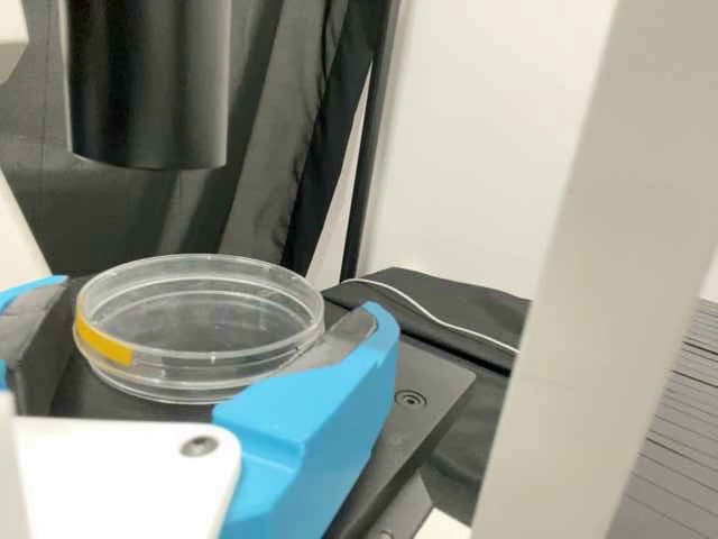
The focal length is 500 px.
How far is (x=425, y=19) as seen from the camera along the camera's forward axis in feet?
2.80

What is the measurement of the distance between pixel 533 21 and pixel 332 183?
493mm

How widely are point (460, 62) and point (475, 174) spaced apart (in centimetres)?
18.5

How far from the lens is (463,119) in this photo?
2.826 ft

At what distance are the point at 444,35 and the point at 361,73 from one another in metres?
0.19

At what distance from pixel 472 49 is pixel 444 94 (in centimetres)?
8.2

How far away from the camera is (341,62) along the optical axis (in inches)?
39.05

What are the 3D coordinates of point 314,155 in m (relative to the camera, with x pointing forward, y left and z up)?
(1.094, 0.095, 0.245)

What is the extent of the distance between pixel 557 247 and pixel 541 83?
76.8cm

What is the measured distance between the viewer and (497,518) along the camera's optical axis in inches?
4.60

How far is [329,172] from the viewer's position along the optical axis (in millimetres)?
1084

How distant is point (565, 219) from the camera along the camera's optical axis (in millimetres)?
95

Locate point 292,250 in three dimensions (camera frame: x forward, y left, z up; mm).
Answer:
(1220, 160, 43)

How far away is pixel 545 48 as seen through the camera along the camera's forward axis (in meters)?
0.76

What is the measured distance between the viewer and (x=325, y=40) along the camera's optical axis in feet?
3.30

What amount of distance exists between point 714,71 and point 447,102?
84.0 centimetres

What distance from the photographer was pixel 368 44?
37.16 inches

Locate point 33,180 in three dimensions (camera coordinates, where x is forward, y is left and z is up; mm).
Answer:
(733, 469, 127)
